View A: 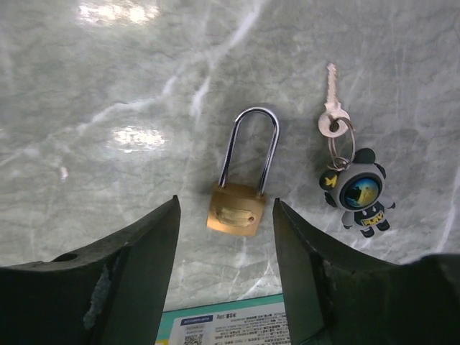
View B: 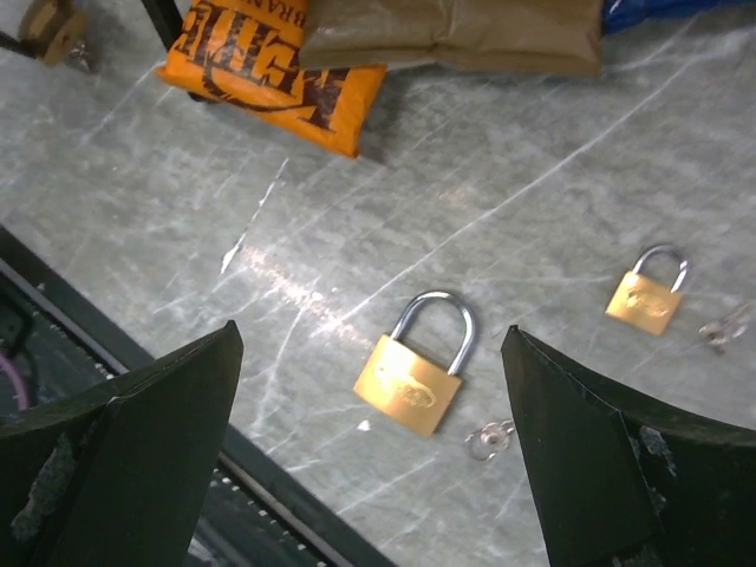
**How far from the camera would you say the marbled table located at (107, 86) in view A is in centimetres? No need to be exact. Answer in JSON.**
{"answer_cm": 14}

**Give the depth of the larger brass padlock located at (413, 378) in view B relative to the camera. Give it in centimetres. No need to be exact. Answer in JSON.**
{"answer_cm": 33}

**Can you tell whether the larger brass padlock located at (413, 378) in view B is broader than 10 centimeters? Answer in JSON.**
{"answer": false}

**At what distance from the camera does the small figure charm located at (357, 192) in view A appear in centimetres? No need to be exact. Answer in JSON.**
{"answer_cm": 13}

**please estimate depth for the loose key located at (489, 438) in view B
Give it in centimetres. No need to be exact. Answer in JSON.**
{"answer_cm": 33}

